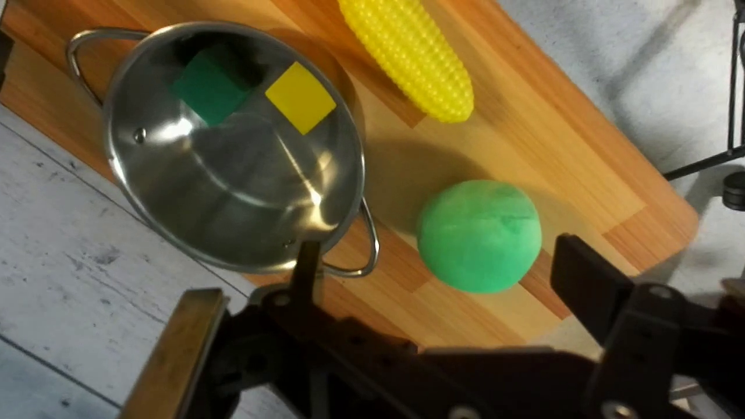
Of the bright green rounded plush toy and the green block seen at (x=213, y=88), the more compact one in real life is the green block.
The bright green rounded plush toy is the target; the vertical direction the green block seen at (x=213, y=88) needs to travel in the image is down.
If the robot picked up the bright green rounded plush toy, it would carry it to the shiny round metal pot seen at (x=244, y=188) by moving it to the left in the frame.
Vertical direction of the shiny round metal pot seen at (x=244, y=188) from the green block seen at (x=213, y=88) in the frame: down
